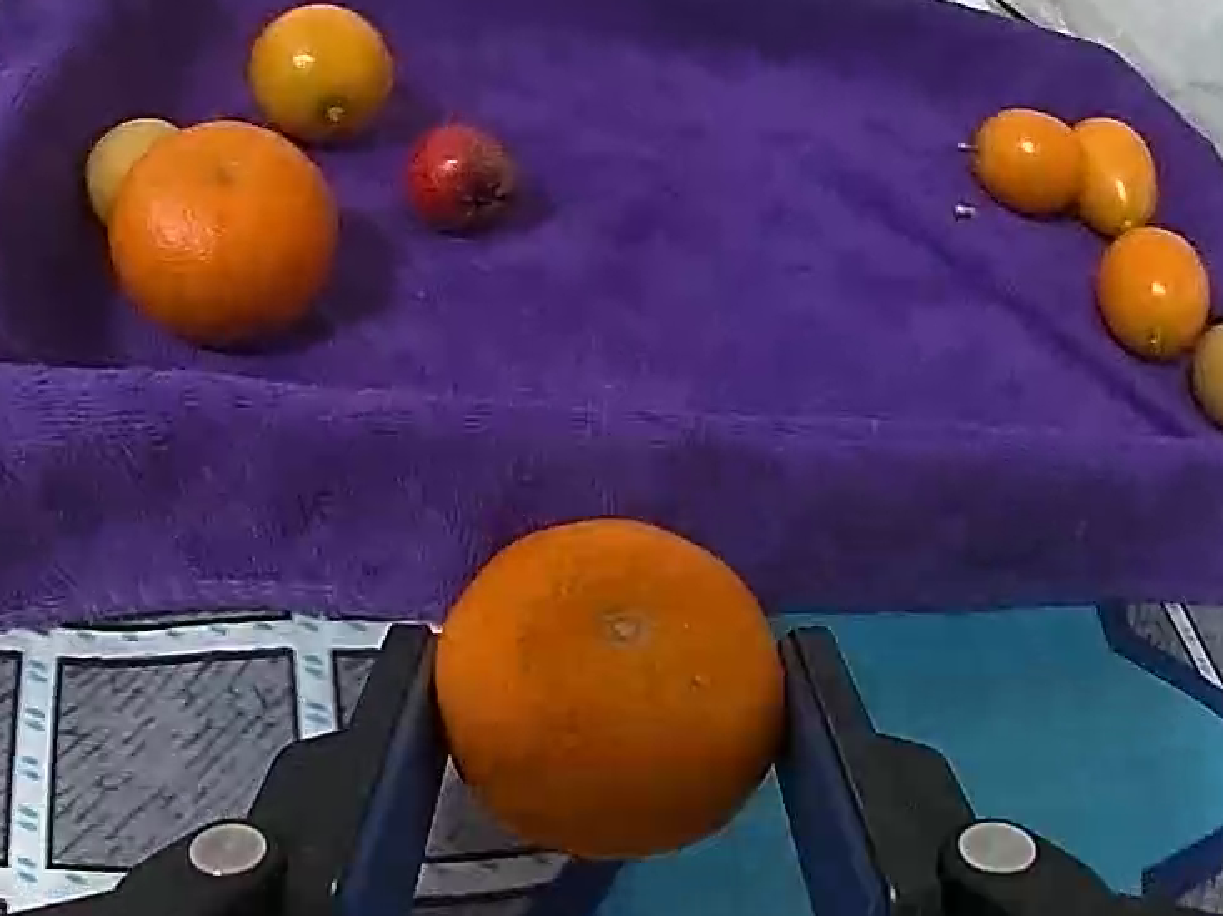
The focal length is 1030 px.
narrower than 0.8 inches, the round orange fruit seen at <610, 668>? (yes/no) No
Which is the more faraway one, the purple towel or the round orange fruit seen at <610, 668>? It would be the purple towel.
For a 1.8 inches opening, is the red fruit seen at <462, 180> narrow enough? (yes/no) Yes
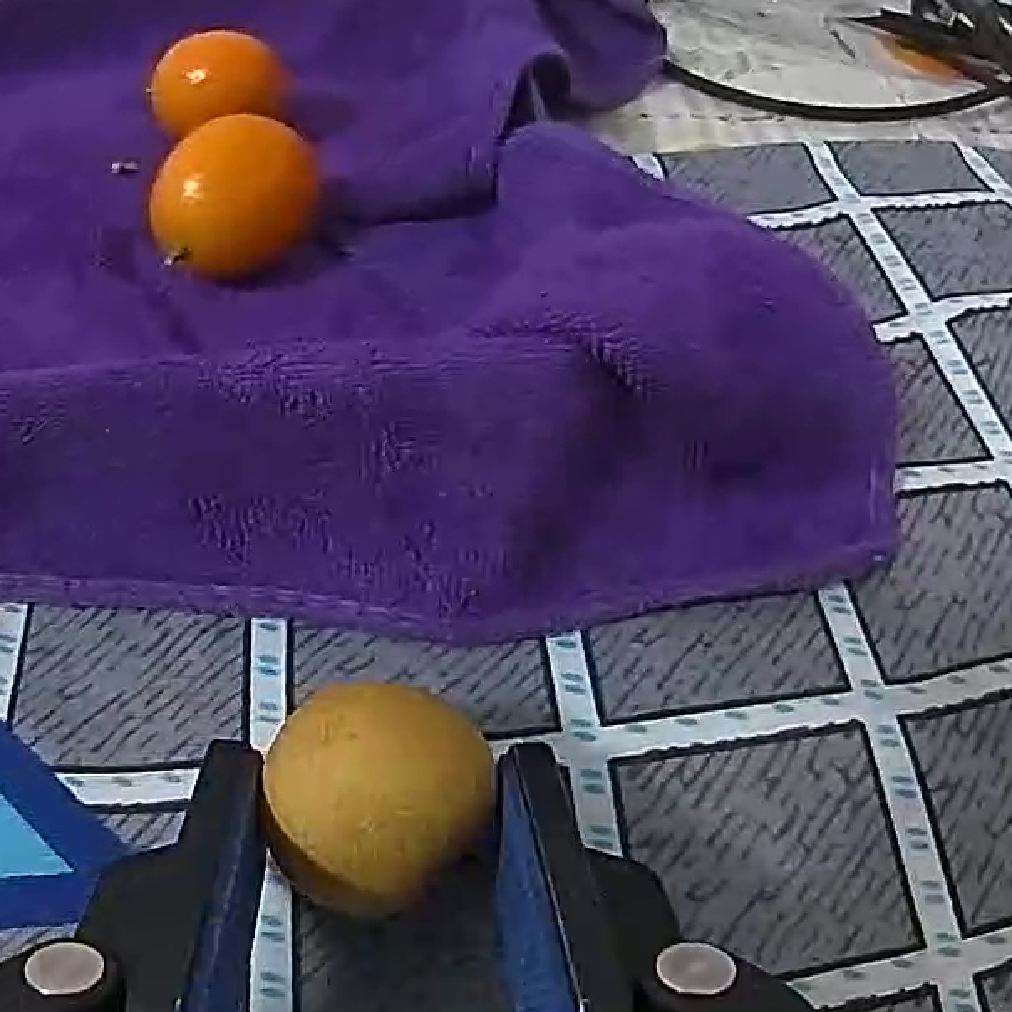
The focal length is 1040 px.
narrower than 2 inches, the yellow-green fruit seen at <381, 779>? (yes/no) Yes
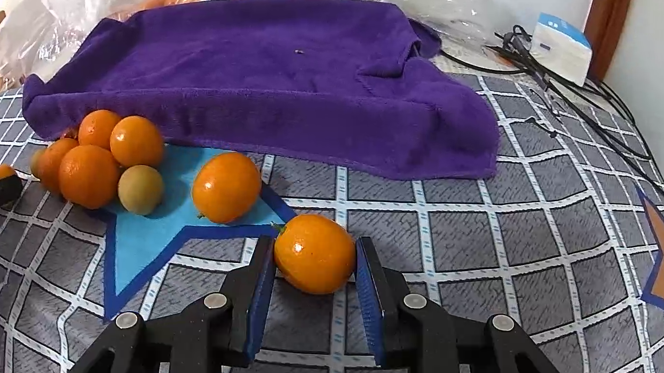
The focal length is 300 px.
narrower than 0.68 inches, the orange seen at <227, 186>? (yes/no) No
